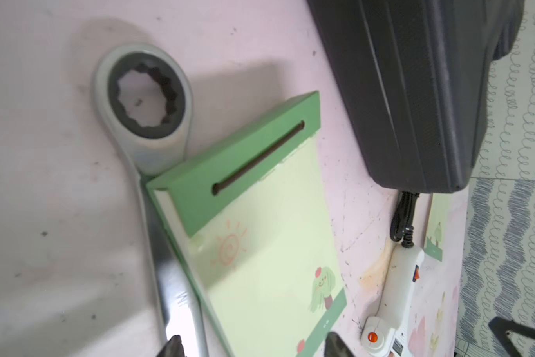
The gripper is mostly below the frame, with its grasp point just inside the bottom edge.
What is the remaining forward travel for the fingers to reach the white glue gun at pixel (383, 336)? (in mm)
Roughly 91mm ahead of the tips.

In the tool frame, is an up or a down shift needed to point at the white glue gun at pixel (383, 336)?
Move the gripper down.

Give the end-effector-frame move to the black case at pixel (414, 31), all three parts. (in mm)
That's 77mm right, 98mm up and 82mm forward.

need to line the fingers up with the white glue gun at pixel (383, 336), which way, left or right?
I'd say right.

